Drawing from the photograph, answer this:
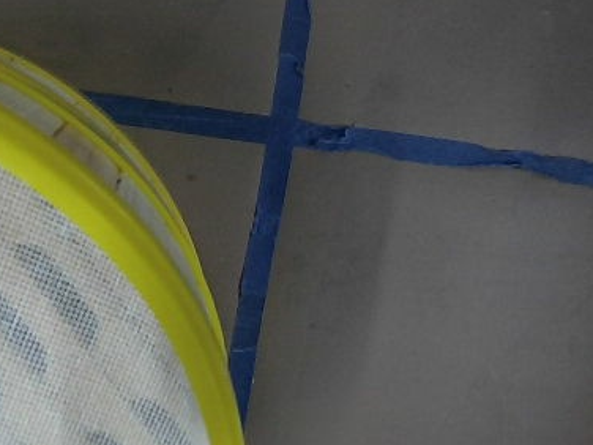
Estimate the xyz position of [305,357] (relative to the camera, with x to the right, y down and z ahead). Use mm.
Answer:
(3, 52, 285)

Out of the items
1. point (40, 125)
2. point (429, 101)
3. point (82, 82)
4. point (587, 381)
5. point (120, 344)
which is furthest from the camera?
point (587, 381)

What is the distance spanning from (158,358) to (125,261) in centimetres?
4.6

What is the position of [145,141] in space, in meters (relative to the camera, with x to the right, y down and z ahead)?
(-0.053, -0.028, 0.254)

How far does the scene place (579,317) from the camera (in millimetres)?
306

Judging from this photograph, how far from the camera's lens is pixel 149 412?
0.599 feet

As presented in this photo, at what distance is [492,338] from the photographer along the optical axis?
300 millimetres

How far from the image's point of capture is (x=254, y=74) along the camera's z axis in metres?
0.256

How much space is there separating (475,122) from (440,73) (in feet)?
0.075

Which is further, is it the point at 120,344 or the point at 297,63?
the point at 297,63

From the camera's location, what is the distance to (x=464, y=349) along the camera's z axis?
0.298m

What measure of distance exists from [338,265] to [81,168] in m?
0.153

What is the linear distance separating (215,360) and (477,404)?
7.18 inches

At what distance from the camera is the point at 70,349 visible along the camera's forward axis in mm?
177

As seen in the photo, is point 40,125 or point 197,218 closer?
point 40,125

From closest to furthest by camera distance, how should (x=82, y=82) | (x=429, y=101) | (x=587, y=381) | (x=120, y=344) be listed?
(x=120, y=344) < (x=82, y=82) < (x=429, y=101) < (x=587, y=381)

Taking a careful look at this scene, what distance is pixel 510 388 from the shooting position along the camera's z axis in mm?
307

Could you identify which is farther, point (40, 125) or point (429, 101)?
point (429, 101)

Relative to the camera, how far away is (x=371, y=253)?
0.921ft

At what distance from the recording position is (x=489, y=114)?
0.911ft

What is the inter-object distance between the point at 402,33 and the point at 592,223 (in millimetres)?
108

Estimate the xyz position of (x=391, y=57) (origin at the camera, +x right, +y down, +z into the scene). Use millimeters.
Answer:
(34, -59, 265)

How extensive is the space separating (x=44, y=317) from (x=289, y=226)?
11.6cm
